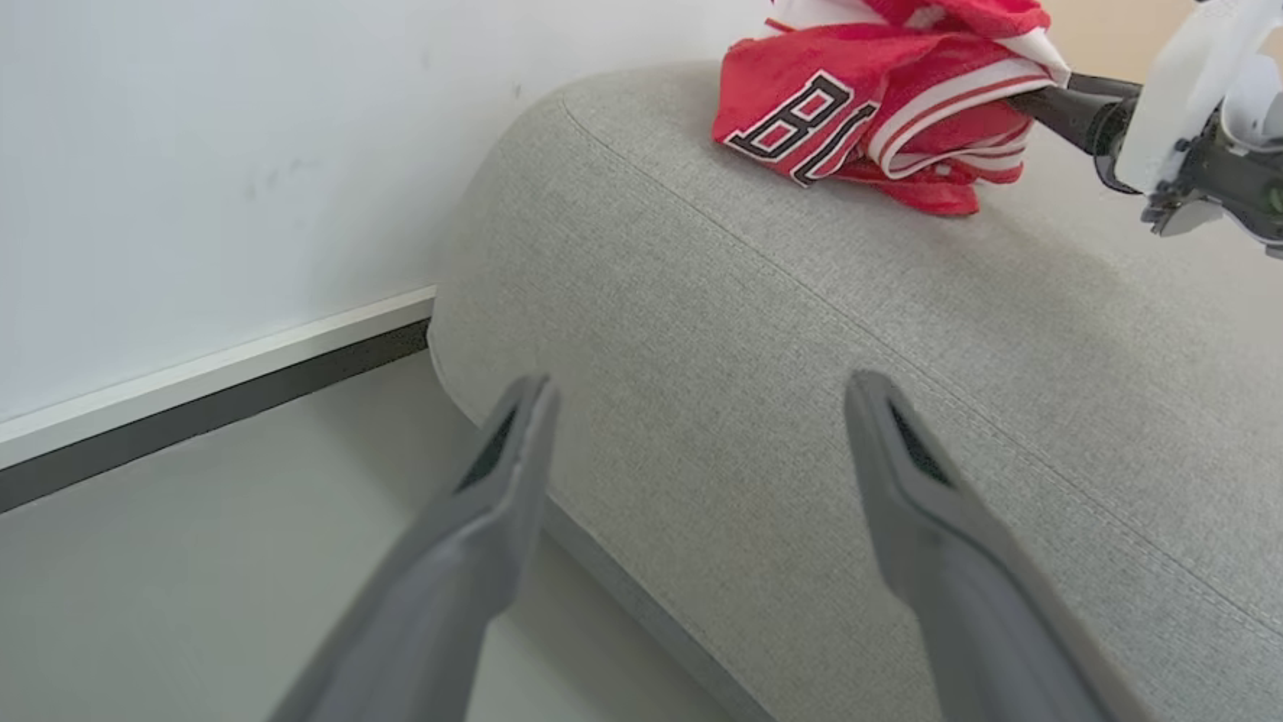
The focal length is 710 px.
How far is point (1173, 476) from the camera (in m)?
0.310
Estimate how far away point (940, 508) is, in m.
0.079
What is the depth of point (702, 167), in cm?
38.5
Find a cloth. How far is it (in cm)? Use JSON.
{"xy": [897, 48], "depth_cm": 33.6}
